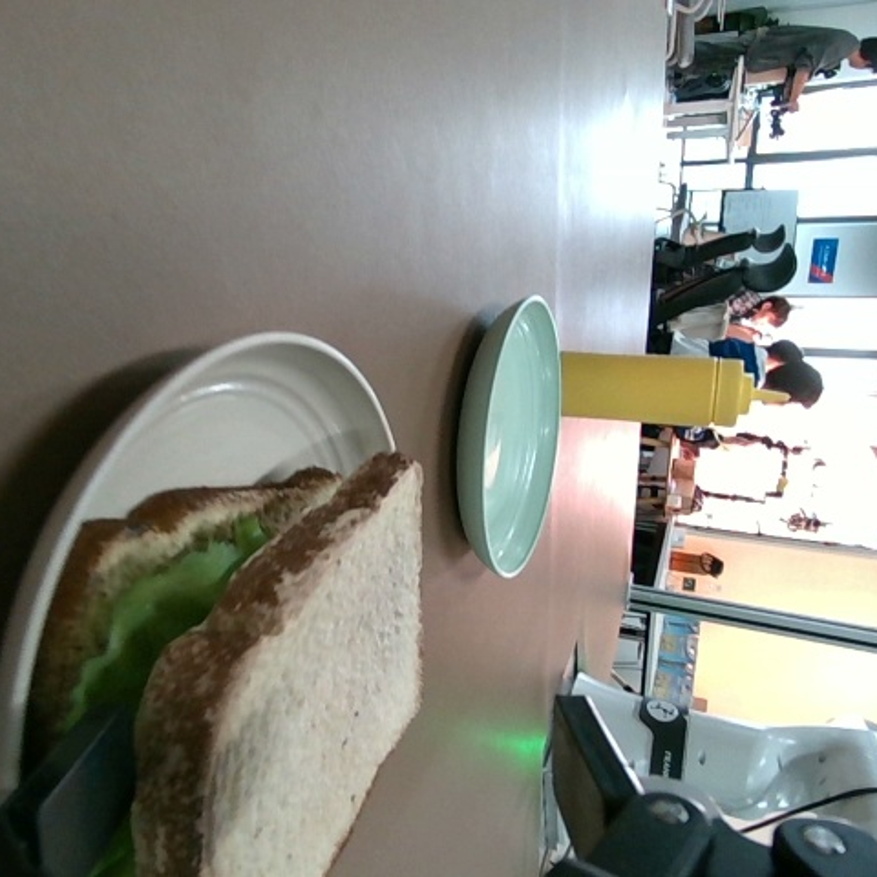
Which way to the top slice located at (x=296, y=678) from the tool tip, left or right? Answer: left
Camera distance of the top slice located at (x=296, y=678)? Measure in cm. Answer: 17 cm
